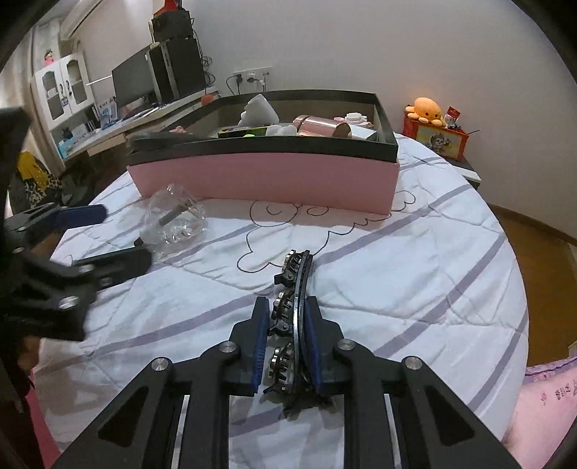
Prompt: need distance point (319,319) to point (304,374)
I need it in cm. Reply in plain English.
Response: distance from point (319,319) to point (304,374) is roughly 2.6 centimeters

Prompt: what is distance of point (319,319) to the camera
I need it in cm. Reply in plain English.
Response: The distance from the camera to point (319,319) is 9.1 centimeters.

Prompt: Please verify whether the lens is less than 8 centimeters from point (355,417). Answer yes or no.
Response: yes

Prompt: What's the camera's distance to point (252,178) in cm? Reply in plain English.
Response: From the lens, point (252,178) is about 17.8 centimeters away.

Prompt: between point (397,219) and point (348,299) which is further from camera
Reply in plain English.
Response: Seen from the camera, of point (397,219) and point (348,299) the further one is point (397,219).

Prompt: Is point (397,97) less than 40 centimeters from the camera? Answer yes or no.
Response: no

Prompt: From the camera, how far is point (304,374) in cm? Reply in plain English.
Response: The distance from the camera to point (304,374) is 8.4 centimeters.

